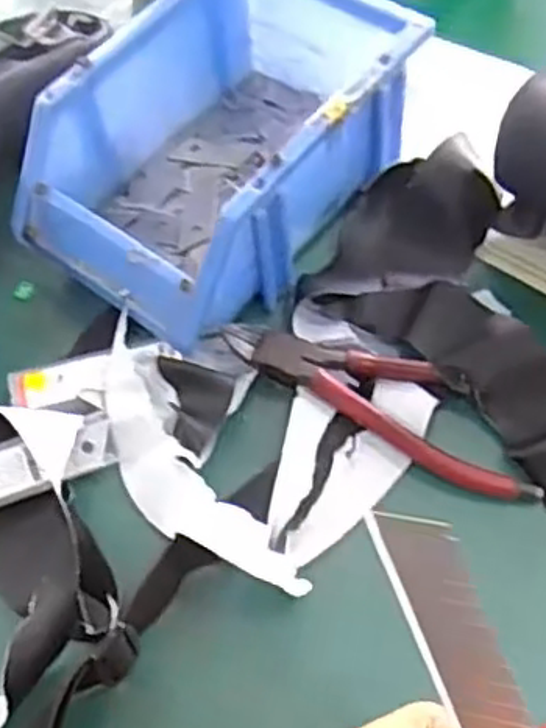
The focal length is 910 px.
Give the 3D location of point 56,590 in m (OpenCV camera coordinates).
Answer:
(-0.085, 0.089, 0.348)

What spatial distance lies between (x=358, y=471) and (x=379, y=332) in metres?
0.074

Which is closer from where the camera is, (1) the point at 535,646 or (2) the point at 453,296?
(1) the point at 535,646

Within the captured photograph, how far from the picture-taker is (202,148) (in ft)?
1.596

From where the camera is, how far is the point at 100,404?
401 mm

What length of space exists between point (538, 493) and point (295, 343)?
0.404ft

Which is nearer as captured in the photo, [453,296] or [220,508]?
[220,508]

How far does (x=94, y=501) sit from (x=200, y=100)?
22.8 centimetres

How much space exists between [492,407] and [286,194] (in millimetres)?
127

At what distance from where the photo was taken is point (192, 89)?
0.488m

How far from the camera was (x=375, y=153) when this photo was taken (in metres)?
0.449

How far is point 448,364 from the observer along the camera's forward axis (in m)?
0.396

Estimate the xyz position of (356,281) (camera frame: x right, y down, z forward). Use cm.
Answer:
(3.9, -3.8, 43.3)

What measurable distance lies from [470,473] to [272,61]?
0.261 metres

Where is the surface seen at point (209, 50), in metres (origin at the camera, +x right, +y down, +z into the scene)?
(-0.033, -0.160, 0.481)

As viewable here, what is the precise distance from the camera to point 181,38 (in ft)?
1.518

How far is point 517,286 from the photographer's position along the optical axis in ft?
1.441

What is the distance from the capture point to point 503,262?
44.4cm

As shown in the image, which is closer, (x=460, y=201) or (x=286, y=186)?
(x=286, y=186)

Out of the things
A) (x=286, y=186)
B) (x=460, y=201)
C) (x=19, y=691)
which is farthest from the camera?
(x=460, y=201)

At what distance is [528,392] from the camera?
386mm

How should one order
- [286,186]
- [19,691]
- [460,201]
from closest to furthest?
[19,691], [286,186], [460,201]
